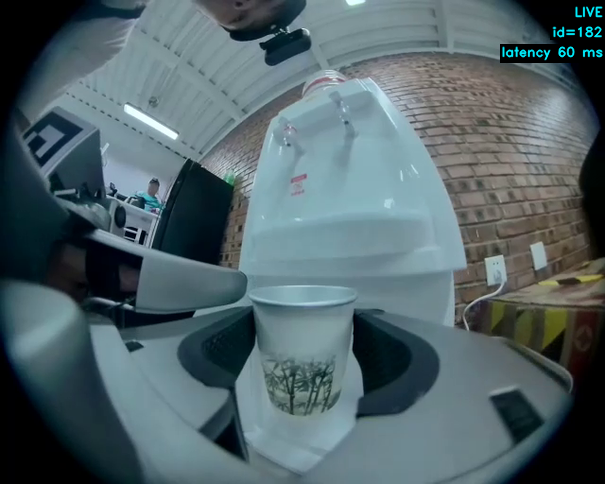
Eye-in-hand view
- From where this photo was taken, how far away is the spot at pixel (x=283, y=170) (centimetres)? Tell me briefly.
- That's 27.4 centimetres.
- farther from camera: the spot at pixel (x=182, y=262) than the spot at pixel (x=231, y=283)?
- nope
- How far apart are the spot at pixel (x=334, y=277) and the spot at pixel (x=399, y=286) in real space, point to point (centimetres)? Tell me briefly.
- They're about 7.7 centimetres apart.
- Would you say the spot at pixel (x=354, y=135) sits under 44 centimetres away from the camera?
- yep
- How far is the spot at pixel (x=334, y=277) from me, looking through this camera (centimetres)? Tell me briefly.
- About 17.1 centimetres from the camera.
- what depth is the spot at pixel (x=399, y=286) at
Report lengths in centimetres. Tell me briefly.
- It's 13.6 centimetres away.
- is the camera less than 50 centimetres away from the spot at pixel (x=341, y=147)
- yep
